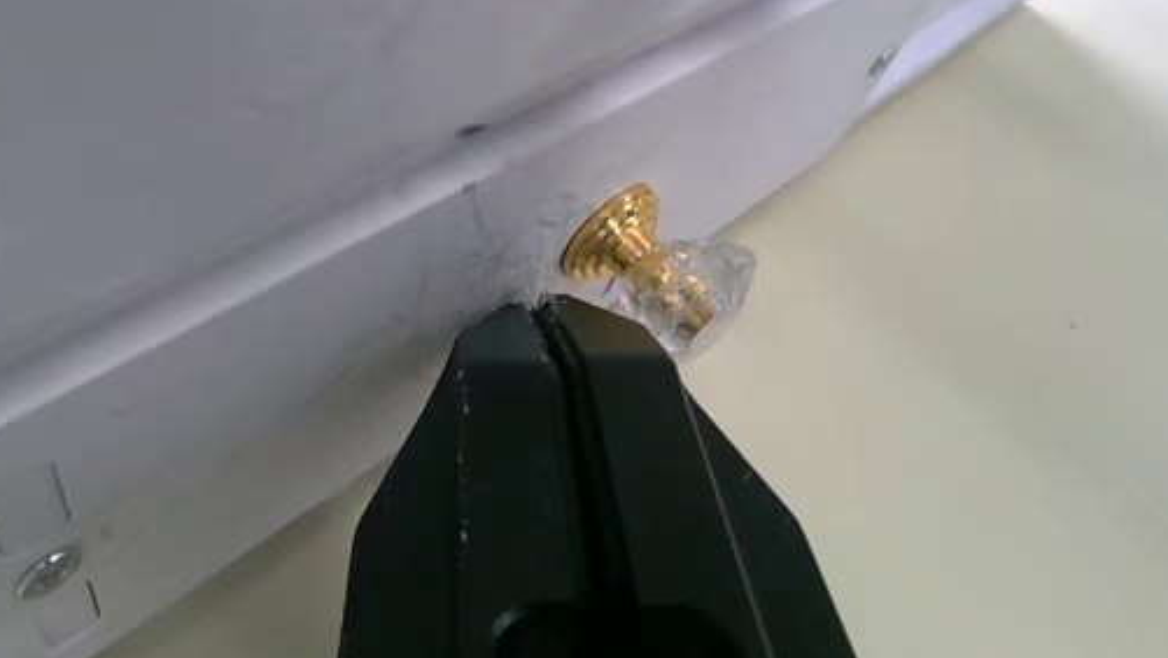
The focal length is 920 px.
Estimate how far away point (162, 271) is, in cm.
6.0
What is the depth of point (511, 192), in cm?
7.9
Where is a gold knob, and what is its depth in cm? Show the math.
Location: (616, 236)
Edges: (595, 215), (731, 317)
Size in the image = sqrt((731 - 595)^2 + (317 - 215)^2) = 170 px
Actual size: about 1.8 cm
Distance from the camera = focal length * actual size / size in the image = 920 * 1.8 / 170 = 9.7 cm
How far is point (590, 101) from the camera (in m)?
0.080
